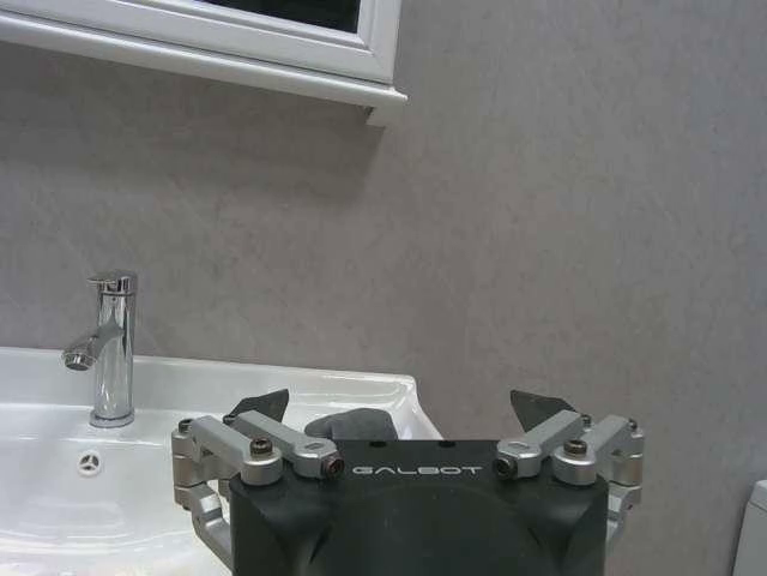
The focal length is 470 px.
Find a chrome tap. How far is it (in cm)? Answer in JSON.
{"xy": [112, 348], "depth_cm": 56.2}
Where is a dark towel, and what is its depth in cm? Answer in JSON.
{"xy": [350, 423], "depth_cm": 54.9}
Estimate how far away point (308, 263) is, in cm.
68.5
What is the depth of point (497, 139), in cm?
71.9
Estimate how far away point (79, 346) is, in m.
0.477
